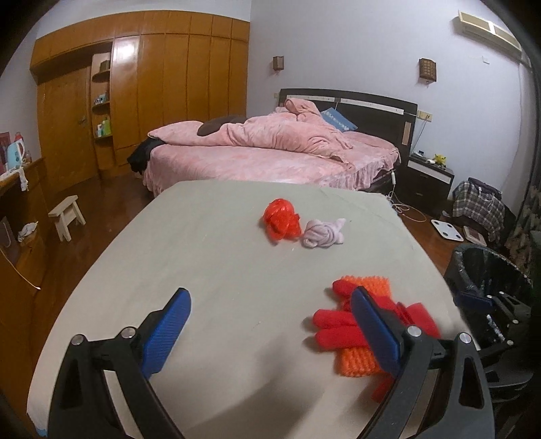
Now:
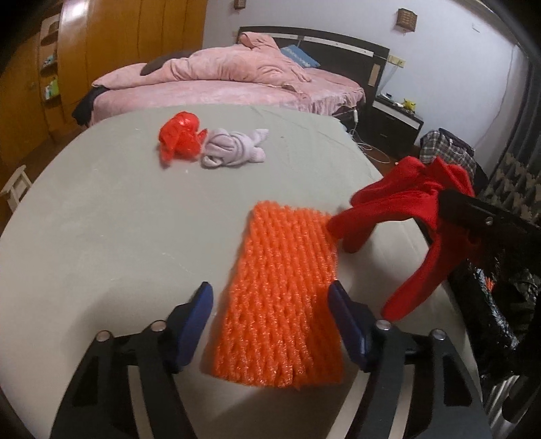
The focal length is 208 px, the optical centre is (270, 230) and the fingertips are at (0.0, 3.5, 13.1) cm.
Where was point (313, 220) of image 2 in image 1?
[377, 284]
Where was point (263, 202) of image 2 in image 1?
[345, 275]
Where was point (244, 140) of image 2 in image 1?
[334, 229]
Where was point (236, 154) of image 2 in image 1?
[328, 239]
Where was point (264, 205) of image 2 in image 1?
[346, 278]
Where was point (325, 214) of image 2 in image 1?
[386, 279]
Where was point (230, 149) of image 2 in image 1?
[325, 235]
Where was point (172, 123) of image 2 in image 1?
[277, 210]
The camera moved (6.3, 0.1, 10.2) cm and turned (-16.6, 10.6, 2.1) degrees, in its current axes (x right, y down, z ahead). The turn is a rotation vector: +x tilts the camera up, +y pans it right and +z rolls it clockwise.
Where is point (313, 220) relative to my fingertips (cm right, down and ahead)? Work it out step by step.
Match in image 1: (377, 284)
Lens distortion: too large to triangulate
Depth by eye ≈ 15.8 cm
Right of the camera = (x - centre x) * depth / focal length = (313 - 270) * 15.8 / 208 = 3.3 cm
Down from the camera = (y - centre y) * depth / focal length = (220 - 230) * 15.8 / 208 = -0.8 cm
From the fingertips = (right, down, depth) - fingertips = (3.3, -0.8, 15.8) - (0.0, 3.5, 13.1) = (3.3, -4.3, 2.7) cm
Between the fingers? no
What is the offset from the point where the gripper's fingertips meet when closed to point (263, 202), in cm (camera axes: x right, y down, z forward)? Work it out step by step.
Match in image 1: (345, 275)
Lens distortion: too large to triangulate
Depth by eye ≈ 16.6 cm
Right of the camera = (x - centre x) * depth / focal length = (263 - 270) * 16.6 / 208 = -0.6 cm
Down from the camera = (y - centre y) * depth / focal length = (202 - 230) * 16.6 / 208 = -2.2 cm
From the fingertips = (right, down, depth) - fingertips = (-0.6, -2.2, 16.6) - (0.0, 3.5, 13.1) = (-0.6, -5.7, 3.5) cm
Between the fingers? no
